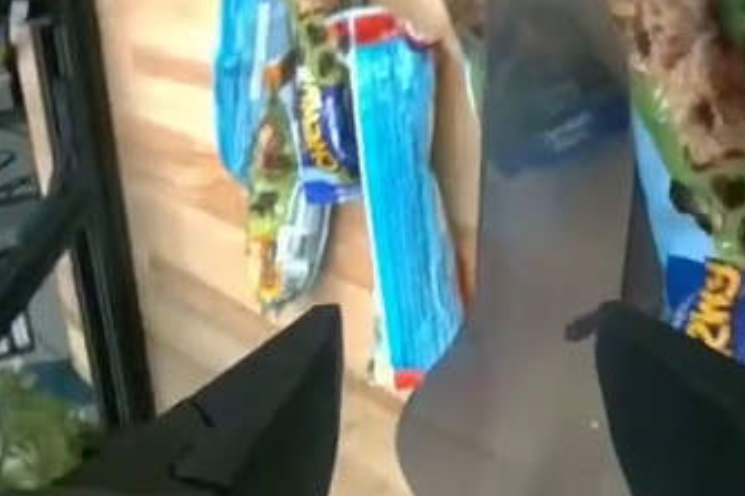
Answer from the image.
Question: vertical gripper-frame offset to the green-and-blue bar at [712, 112]?
Answer: About 0.9 inches up.

Question: Lateral shift needed to align the end effector with the green-and-blue bar at [712, 112]?
Answer: Around 2.0 inches right.

Question: How deep is the green-and-blue bar at [712, 112] relative to the fingertips, in the gripper's pointing direction?
Answer: 2.1 inches more.

